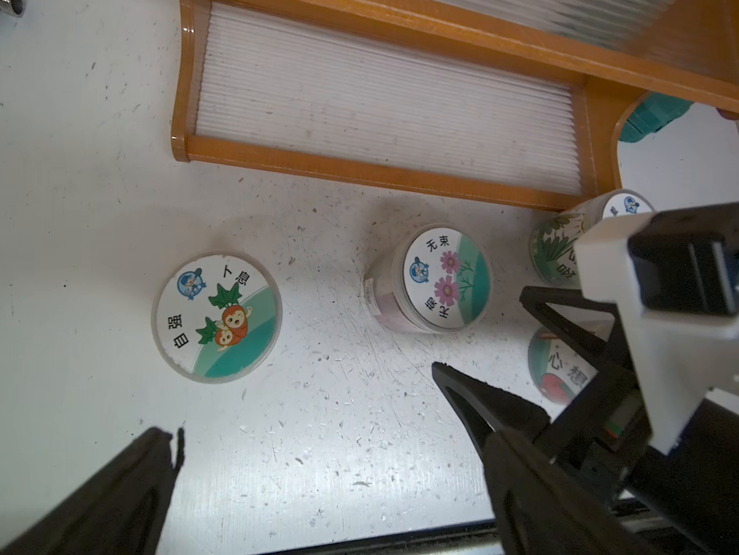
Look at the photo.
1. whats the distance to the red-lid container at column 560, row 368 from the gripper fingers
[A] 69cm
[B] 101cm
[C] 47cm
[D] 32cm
D
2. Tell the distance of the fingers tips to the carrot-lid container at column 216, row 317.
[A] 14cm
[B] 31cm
A
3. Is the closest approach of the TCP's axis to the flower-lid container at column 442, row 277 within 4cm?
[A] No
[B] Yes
A
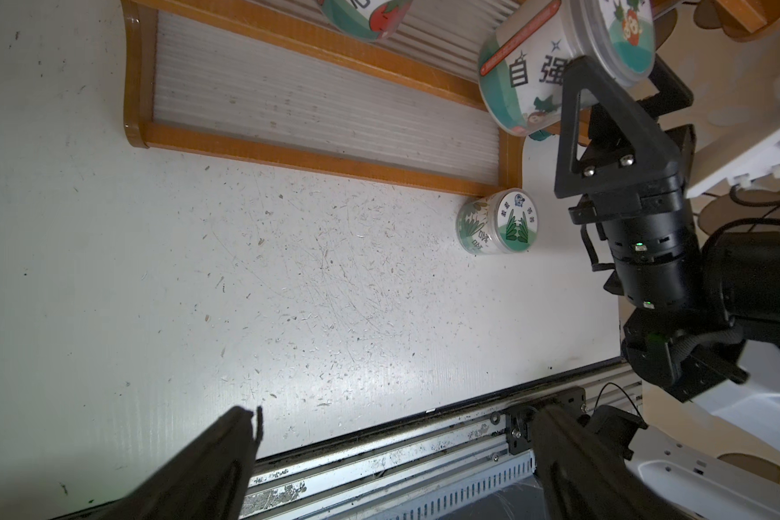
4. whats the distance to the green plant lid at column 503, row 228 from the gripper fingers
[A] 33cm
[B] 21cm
A
